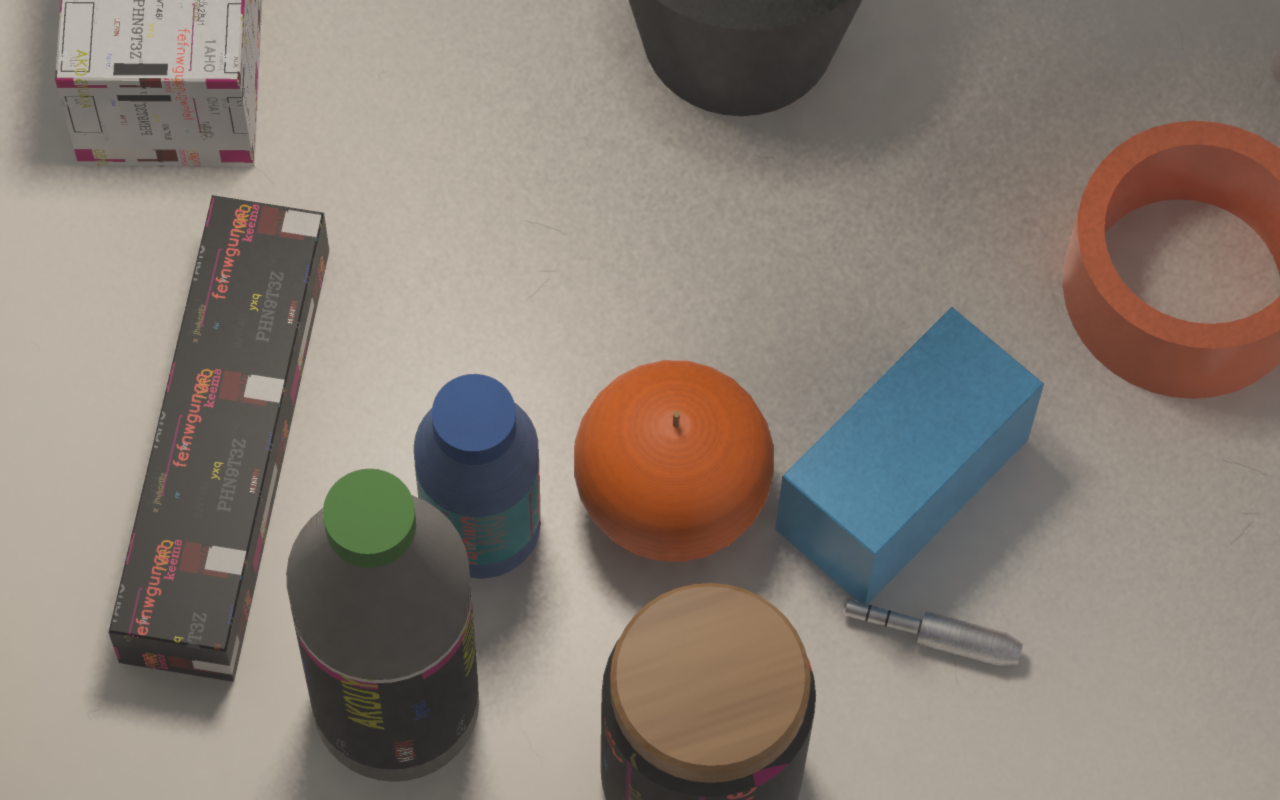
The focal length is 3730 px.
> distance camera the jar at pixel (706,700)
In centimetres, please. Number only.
128
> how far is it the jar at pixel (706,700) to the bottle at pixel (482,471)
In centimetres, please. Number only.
12
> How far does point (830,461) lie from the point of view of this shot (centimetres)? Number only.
138
